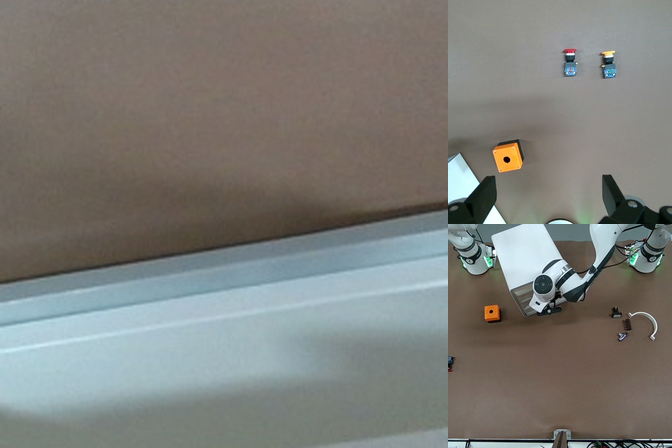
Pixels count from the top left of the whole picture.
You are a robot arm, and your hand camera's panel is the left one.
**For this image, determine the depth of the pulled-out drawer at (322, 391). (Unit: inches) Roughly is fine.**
9 in

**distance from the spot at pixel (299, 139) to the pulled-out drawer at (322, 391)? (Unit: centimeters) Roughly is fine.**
7 cm

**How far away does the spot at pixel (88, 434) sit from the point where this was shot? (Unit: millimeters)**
240 mm

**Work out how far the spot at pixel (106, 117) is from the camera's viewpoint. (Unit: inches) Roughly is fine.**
9 in

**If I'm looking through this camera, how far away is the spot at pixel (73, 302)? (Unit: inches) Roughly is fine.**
9 in

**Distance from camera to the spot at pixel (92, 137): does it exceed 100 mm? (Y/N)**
Y

